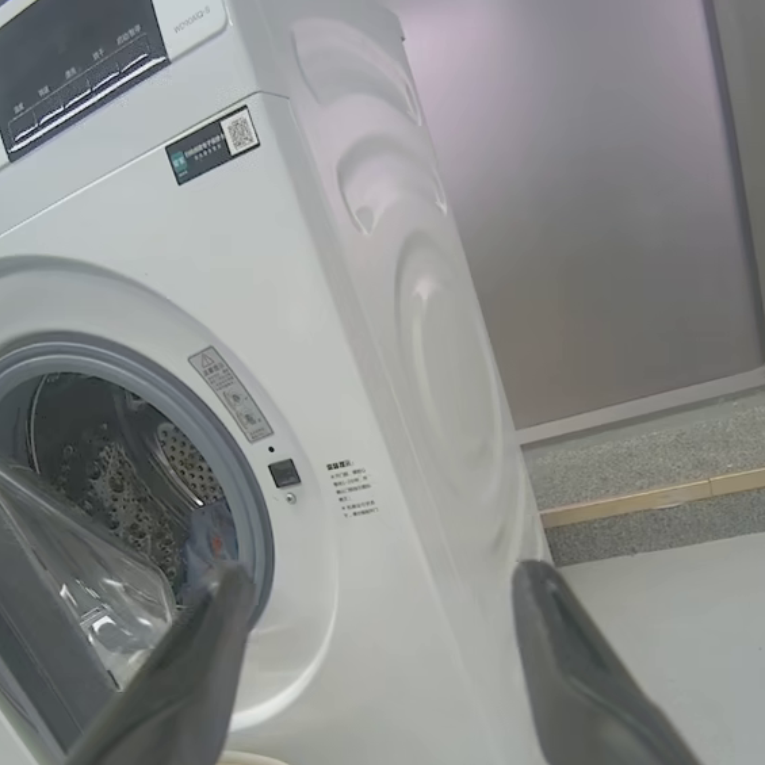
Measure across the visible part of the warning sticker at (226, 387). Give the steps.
Actual span: about 8.1 cm
Opposite edges: (200, 351), (263, 437)
Span in pixels = sqrt((263 - 200)^2 + (437 - 351)^2) = 107 px
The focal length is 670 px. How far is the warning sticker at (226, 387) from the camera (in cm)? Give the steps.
Distance = focal length * actual span / span in pixels = 670 * 8.1 / 107 = 50.7 cm
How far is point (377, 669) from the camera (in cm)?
56.4
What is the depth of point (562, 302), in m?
1.258
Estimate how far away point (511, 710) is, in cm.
62.0
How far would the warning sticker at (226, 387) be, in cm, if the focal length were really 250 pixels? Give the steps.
Distance = focal length * actual span / span in pixels = 250 * 8.1 / 107 = 18.9 cm
